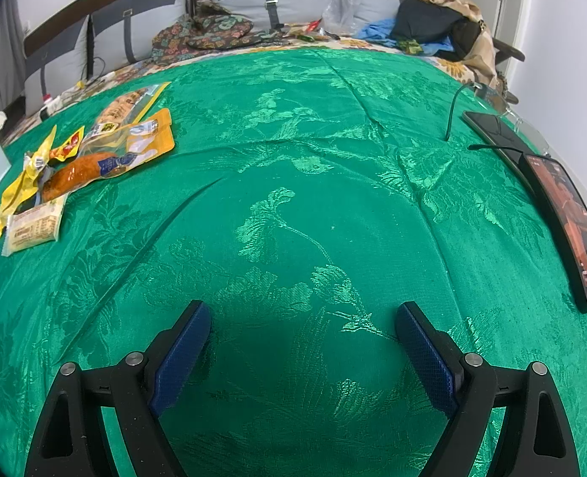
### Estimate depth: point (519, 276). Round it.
That's 12cm.

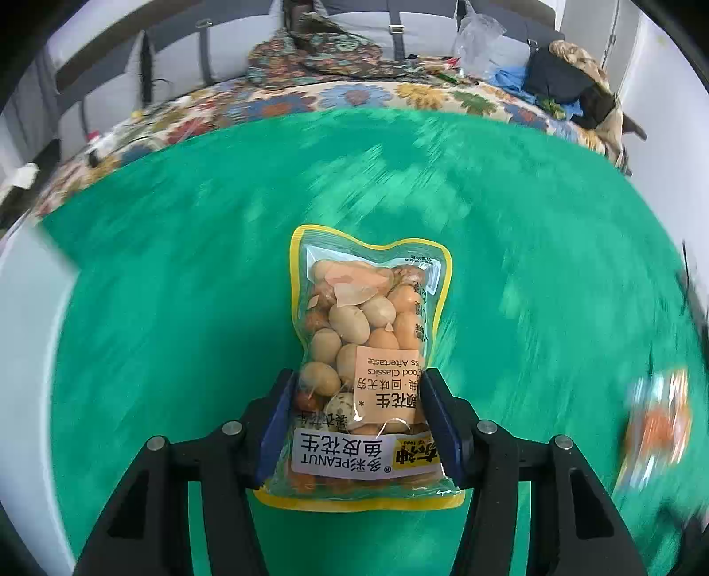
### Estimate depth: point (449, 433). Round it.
That's 7cm.

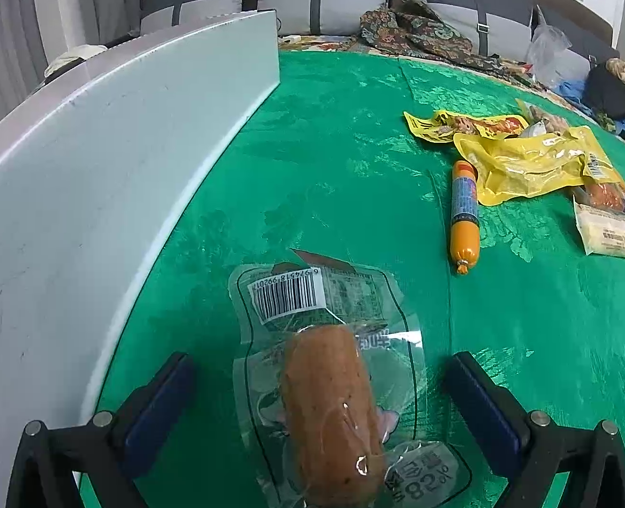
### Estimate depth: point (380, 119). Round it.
That's 25cm.

